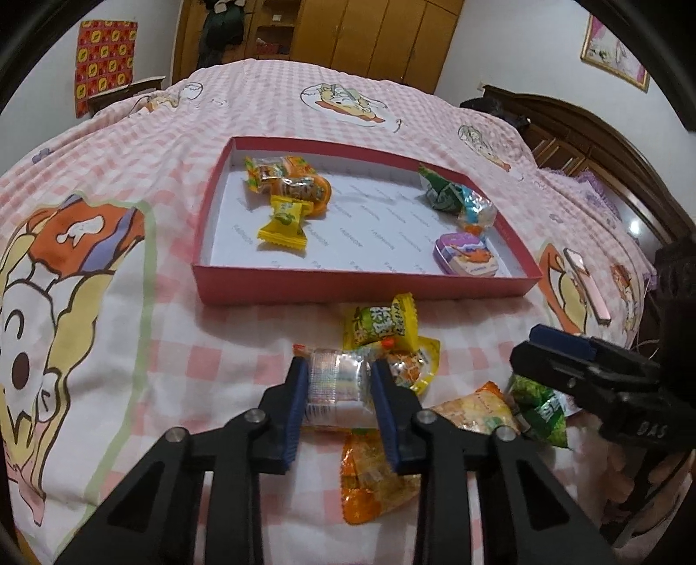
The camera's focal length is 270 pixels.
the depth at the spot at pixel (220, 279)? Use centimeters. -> Its depth is about 12.0 cm.
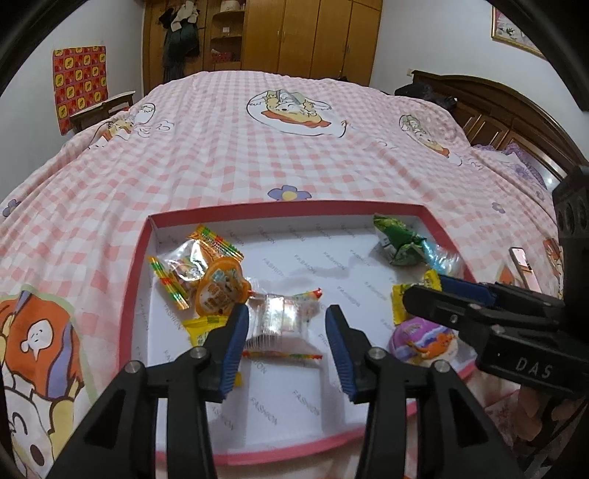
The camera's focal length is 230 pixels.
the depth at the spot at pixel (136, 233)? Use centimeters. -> Its depth is about 17.8 cm.
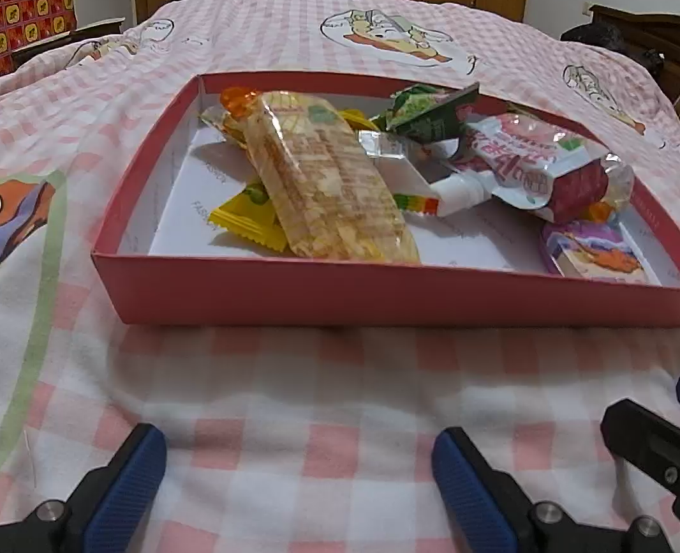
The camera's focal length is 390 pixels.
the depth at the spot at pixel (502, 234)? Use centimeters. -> Its depth is about 17.1 cm.
